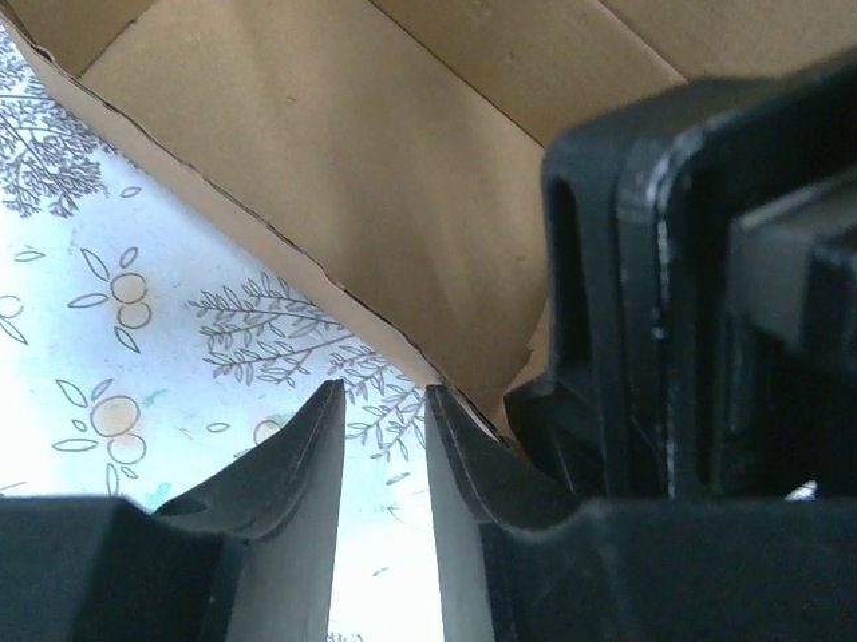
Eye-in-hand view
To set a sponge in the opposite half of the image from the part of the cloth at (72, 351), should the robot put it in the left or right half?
Right.
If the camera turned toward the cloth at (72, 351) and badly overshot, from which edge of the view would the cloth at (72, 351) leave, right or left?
Right.
